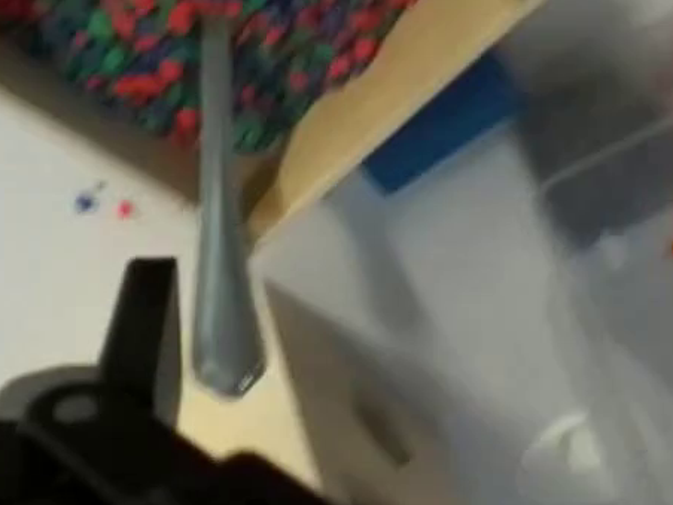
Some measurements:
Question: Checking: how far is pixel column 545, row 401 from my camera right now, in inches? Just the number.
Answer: 20.8

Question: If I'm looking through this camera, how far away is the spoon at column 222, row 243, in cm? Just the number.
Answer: 32.4

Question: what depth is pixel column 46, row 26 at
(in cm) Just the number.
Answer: 29.7

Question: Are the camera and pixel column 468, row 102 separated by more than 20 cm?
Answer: yes

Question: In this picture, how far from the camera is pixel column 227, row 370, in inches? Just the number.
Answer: 13.2

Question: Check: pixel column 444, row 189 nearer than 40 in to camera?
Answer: yes

